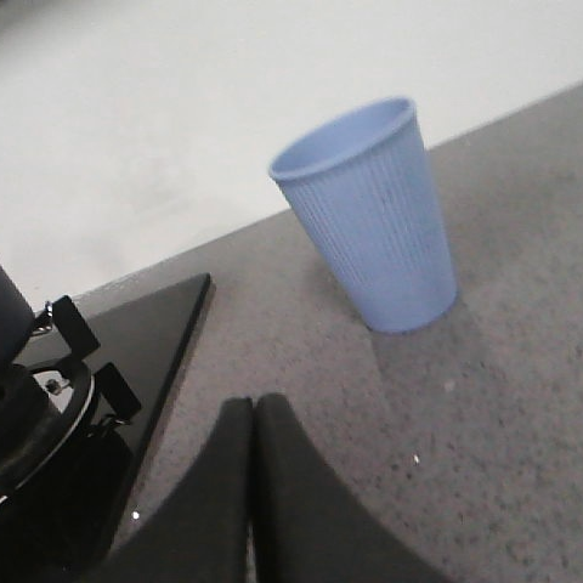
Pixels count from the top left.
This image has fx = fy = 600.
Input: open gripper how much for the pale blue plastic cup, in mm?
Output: 65 millimeters
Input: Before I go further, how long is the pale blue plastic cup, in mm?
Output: 122 millimeters
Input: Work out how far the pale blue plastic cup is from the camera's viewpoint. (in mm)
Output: 276 millimeters
